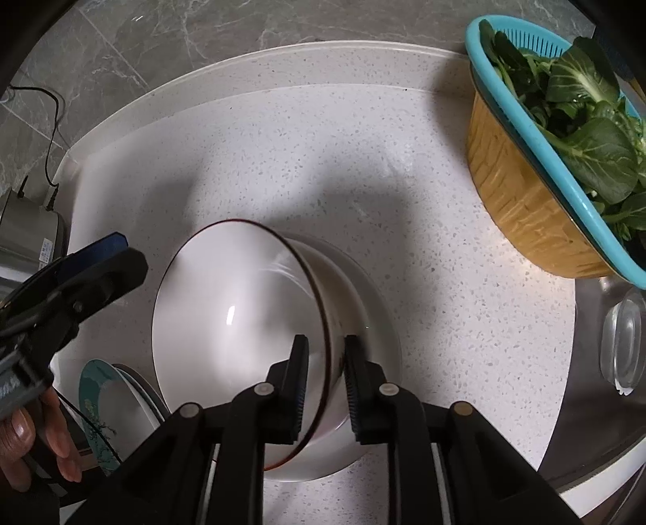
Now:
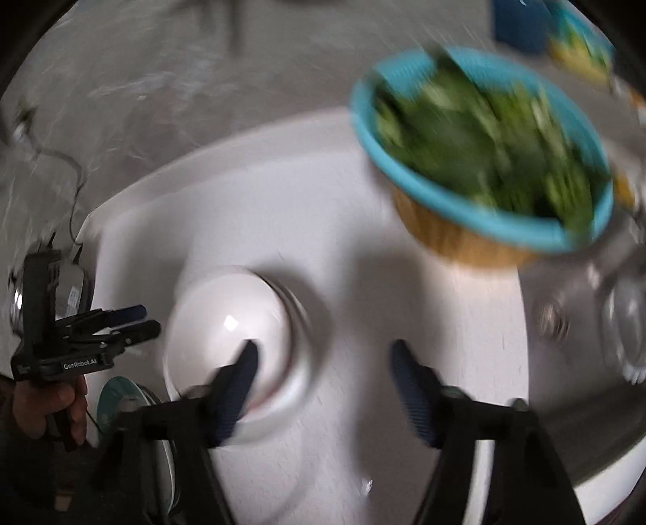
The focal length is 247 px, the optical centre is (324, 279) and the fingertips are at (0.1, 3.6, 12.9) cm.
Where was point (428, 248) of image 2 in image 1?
[498, 224]
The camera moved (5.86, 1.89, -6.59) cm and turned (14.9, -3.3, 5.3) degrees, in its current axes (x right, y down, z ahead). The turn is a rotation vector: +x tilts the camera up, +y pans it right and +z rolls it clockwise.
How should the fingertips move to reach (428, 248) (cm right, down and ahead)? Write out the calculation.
Same point in image 1: (498, 224)
Lens distortion: too large to triangulate
Depth by eye ≈ 23.2 cm
Right of the camera ≈ 10.5 cm
Down from the camera ≈ -3.1 cm
From the fingertips = (right, down, depth) - fingertips = (10.5, -3.1, 23.2) - (0.1, 3.6, 12.9) = (10.4, -6.7, 10.3) cm
Between the fingers? no
